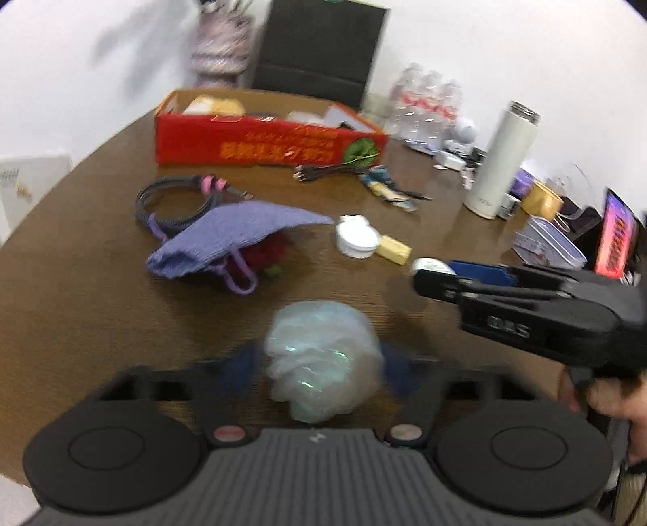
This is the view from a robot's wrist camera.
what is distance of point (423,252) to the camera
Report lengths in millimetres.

Approx. 320 millimeters

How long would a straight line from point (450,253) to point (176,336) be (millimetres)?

Approx. 299 millimeters

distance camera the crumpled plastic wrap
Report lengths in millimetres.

Approx. 124 millimeters

